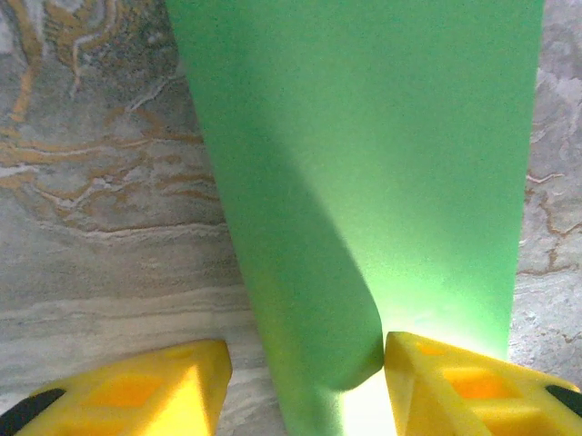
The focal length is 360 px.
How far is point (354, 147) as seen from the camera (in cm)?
8.3

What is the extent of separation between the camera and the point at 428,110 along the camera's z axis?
0.288 feet

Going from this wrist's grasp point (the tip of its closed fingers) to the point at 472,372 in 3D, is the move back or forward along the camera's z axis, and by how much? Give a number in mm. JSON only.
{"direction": "back", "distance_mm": 23}

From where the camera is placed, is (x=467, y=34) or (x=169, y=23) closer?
(x=169, y=23)

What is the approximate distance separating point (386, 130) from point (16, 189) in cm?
7.7

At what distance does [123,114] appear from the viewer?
2.58 inches

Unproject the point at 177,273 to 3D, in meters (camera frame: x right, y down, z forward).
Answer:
(-0.026, 0.012, 0.080)

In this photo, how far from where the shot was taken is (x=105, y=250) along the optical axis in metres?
0.07

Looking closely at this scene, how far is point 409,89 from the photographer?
0.08 meters

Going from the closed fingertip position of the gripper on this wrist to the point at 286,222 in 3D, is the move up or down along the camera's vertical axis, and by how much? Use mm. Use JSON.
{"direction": "up", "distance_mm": 34}

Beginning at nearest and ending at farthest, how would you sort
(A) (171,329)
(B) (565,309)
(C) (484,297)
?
(A) (171,329)
(C) (484,297)
(B) (565,309)

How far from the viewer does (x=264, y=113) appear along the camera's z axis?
7.3 centimetres

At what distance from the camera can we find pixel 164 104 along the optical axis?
0.221 feet

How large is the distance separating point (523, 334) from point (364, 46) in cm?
12.8

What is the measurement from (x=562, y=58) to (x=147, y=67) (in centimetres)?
10.9

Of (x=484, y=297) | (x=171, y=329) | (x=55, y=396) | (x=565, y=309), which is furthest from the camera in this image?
(x=565, y=309)

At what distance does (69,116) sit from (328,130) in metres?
0.05

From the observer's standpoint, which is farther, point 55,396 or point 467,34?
point 467,34

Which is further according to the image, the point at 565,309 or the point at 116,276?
the point at 565,309

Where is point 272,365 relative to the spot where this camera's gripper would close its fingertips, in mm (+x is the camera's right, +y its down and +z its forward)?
(-8, 5, 5)

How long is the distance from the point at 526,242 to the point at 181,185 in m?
0.11

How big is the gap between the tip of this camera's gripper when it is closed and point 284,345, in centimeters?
0.5

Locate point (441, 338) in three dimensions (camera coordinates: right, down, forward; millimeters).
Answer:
(47, 39, 114)

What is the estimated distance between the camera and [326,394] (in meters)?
0.10

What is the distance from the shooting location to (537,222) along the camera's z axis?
119 mm

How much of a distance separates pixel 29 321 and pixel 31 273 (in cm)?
1.1

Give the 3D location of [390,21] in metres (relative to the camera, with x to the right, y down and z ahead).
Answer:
(0.021, -0.043, 0.077)
